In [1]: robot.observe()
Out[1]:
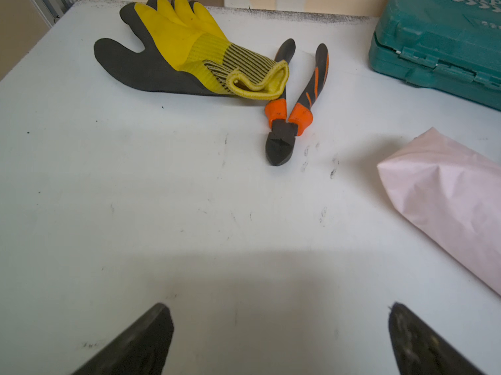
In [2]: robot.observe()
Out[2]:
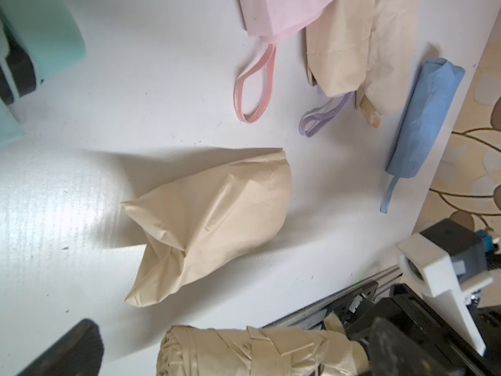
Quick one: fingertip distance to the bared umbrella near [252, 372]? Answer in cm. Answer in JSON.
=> {"estimate_cm": 11.6}
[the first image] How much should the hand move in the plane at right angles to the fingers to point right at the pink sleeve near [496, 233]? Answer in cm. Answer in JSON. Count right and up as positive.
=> {"right_cm": 12.1, "up_cm": 1.2}
